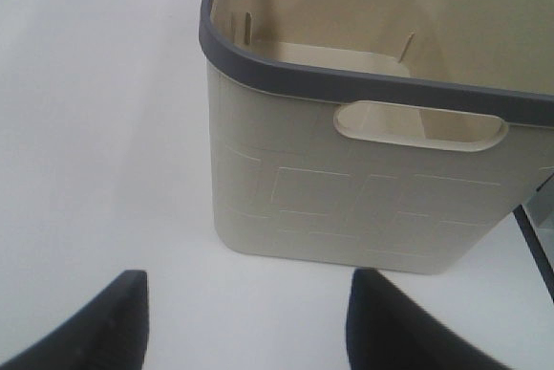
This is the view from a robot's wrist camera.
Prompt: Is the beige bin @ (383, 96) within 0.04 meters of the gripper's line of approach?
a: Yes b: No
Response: b: No

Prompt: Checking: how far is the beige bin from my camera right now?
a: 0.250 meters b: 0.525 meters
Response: a: 0.250 meters

